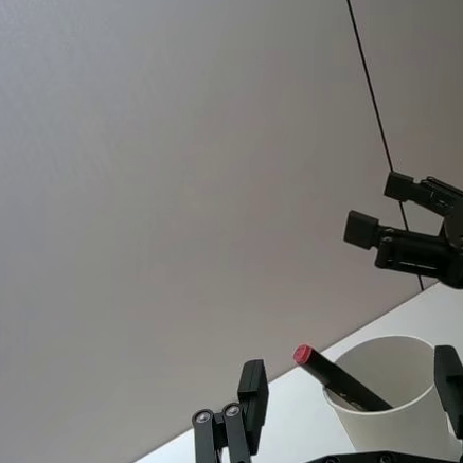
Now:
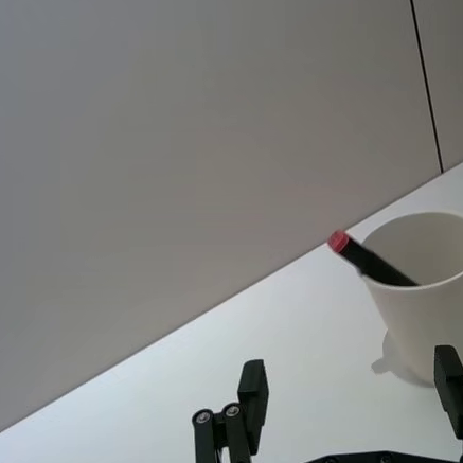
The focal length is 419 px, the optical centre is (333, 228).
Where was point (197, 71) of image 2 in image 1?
[197, 205]
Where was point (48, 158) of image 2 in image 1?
[55, 281]
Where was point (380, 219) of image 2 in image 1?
[364, 336]
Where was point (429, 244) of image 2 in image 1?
[397, 366]
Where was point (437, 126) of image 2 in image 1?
hidden
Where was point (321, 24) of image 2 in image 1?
[307, 165]
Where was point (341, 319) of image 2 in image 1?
[320, 441]
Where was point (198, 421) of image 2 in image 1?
on the gripper
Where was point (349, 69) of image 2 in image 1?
[332, 200]
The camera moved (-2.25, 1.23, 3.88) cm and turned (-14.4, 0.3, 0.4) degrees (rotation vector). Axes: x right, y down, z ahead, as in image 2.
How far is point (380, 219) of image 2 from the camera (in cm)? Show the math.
Match in image 1: (364, 336)
Lens distortion: small
With the camera's turn undone = (364, 336) rotated by (14.4, -0.3, -0.4) degrees = (361, 228)
Shift in x = 361 - 380 = -19 px
Pixels from centre = 361 - 333 = 28 px
Depth = (focal length * move right - pixels from centre * move ahead) / shift = (419 * (-2.25) - 28 * 3.88) / (-19) = (-942.75 - 108.64) / (-19) = -1051.39 / (-19) = 55.3 cm
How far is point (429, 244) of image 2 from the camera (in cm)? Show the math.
Match in image 1: (397, 366)
Lens distortion: small
With the camera's turn undone = (397, 366) rotated by (14.4, -0.3, -0.4) degrees = (392, 256)
Shift in x = 392 - 429 = -37 px
Pixels from centre = 392 - 333 = 59 px
Depth = (focal length * move right - pixels from centre * move ahead) / shift = (419 * (-2.25) - 59 * 3.88) / (-37) = (-942.75 - 228.92) / (-37) = -1171.67 / (-37) = 31.7 cm
